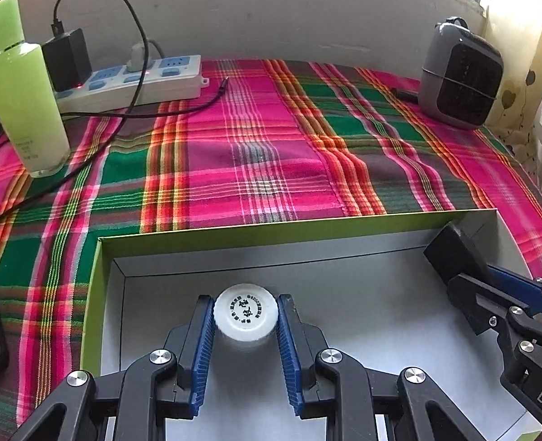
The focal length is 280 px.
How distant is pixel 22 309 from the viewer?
0.11 m

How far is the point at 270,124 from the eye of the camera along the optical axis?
232 mm

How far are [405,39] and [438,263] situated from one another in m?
0.49

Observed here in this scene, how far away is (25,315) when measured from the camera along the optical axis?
105 millimetres

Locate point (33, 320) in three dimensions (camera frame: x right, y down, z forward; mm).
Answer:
(-131, 55, 105)

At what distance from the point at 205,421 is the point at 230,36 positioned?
1.566ft

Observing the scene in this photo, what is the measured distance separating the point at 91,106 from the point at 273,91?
0.632 ft

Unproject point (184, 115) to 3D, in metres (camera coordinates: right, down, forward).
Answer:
(-0.077, -0.097, 0.233)

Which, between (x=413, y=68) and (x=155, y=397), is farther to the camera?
(x=413, y=68)

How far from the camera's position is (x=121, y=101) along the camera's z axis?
0.753 ft

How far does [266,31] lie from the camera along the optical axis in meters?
0.38

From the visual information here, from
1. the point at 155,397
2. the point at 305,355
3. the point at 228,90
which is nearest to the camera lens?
the point at 155,397

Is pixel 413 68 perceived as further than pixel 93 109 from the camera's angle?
Yes

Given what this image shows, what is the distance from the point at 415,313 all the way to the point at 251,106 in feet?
0.73

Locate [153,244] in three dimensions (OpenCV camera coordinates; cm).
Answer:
(-5.1, 1.0, 11.2)

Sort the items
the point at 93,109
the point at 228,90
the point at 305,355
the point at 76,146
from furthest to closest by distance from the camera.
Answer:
the point at 228,90 > the point at 93,109 > the point at 76,146 > the point at 305,355

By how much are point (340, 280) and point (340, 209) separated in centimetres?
5.2

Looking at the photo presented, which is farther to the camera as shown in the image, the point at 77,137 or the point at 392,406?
the point at 77,137

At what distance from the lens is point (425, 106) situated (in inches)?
11.46

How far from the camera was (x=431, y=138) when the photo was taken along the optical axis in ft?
0.86

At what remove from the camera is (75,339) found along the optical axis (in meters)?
0.10

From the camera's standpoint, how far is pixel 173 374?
0.232ft

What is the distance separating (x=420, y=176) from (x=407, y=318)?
12.5cm
